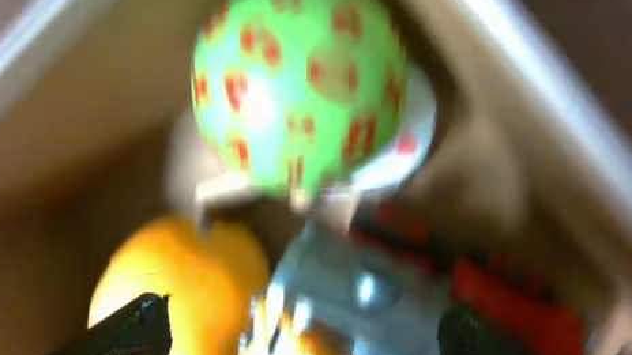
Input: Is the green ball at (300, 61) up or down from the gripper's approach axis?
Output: Up
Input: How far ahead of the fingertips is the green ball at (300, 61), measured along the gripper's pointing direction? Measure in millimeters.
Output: About 49 mm
